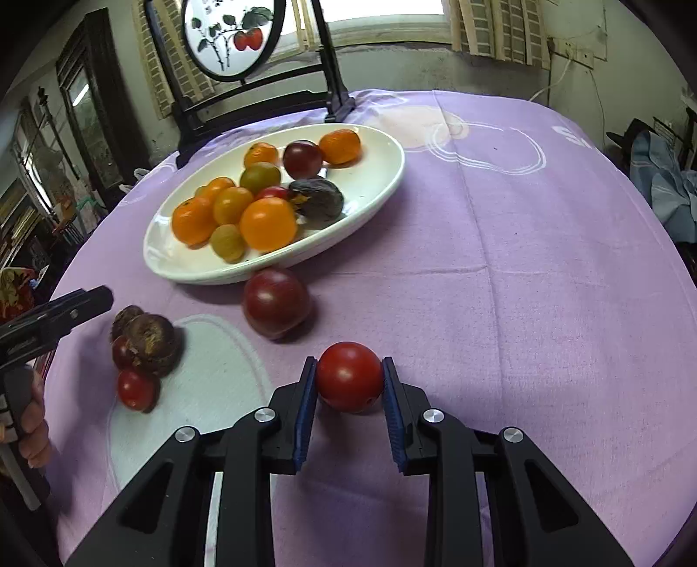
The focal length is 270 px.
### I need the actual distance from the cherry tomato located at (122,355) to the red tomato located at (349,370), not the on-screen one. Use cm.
15.4 centimetres

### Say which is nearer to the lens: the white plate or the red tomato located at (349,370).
The red tomato

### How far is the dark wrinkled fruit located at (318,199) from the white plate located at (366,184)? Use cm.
7.0 centimetres

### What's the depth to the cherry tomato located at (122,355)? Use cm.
12.8 centimetres

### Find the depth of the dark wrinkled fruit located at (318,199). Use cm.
17.3 centimetres

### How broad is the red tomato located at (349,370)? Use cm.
2.7 centimetres

